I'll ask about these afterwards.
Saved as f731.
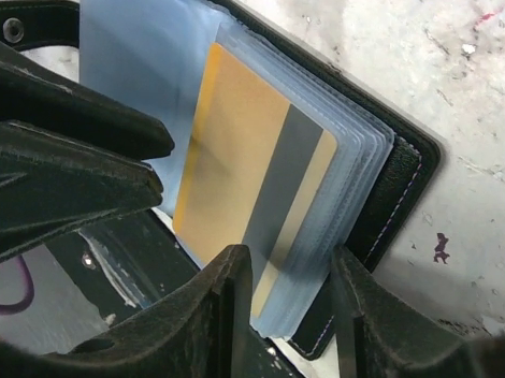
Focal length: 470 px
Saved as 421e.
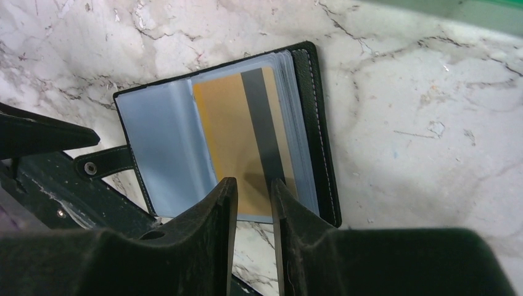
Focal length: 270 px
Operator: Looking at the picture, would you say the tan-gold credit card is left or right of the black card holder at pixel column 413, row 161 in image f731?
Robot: Left
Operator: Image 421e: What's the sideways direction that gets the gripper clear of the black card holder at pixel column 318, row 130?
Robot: Left
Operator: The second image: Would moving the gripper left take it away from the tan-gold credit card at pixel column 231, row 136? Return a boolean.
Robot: False
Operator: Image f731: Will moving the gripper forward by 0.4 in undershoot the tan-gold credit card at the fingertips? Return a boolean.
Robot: True
